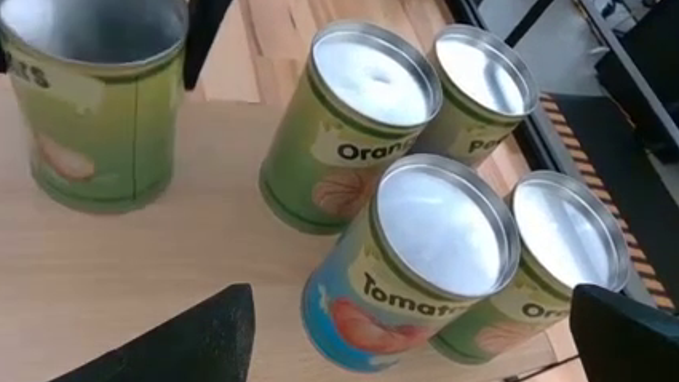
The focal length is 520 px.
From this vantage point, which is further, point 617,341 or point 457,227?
point 457,227

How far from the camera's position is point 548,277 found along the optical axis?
21.1cm

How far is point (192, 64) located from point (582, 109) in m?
2.173

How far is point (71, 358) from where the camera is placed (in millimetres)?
218

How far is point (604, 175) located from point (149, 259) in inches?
78.05

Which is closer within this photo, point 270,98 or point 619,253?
point 619,253

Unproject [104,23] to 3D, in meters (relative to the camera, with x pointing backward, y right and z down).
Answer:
(-0.205, -0.089, -0.064)

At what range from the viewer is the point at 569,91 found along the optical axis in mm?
2144

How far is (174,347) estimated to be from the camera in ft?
0.249

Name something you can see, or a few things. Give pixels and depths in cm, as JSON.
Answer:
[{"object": "green can", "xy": [90, 75], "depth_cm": 19.3}]

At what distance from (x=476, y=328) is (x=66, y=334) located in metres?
0.188

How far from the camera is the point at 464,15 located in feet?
1.844

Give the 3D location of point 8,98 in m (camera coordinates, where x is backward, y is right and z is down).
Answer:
(-0.280, -0.171, -0.048)

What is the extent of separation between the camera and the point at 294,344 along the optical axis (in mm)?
258

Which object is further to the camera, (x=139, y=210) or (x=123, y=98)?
(x=139, y=210)

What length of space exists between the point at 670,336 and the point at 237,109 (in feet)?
0.963

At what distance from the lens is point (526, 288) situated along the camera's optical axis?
22.0 centimetres

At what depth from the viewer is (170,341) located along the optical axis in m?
0.078
